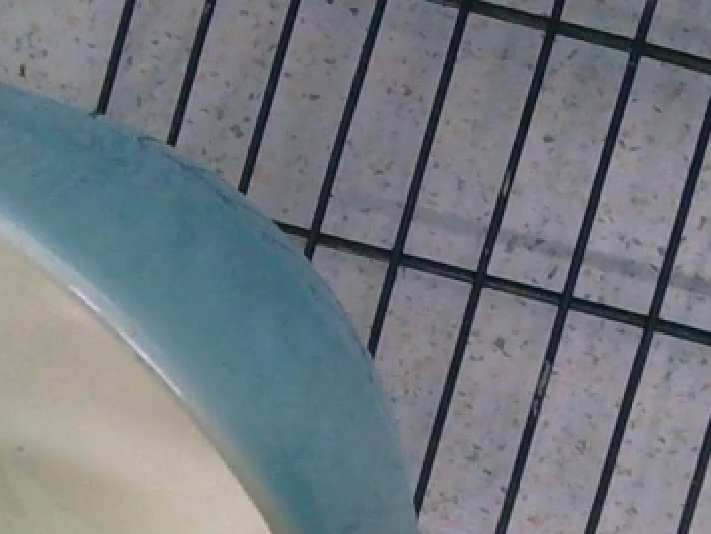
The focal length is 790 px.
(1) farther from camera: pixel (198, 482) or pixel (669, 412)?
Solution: pixel (669, 412)
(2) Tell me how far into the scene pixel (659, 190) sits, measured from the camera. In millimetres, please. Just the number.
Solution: 253
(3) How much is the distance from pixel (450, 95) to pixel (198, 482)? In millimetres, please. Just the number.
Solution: 172
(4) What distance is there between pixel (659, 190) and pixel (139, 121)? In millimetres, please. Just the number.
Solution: 173
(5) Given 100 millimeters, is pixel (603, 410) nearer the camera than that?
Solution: no
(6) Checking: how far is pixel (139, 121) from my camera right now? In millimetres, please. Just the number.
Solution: 272
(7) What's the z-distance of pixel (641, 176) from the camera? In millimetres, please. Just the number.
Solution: 254
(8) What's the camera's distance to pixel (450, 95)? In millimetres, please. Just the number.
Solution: 262
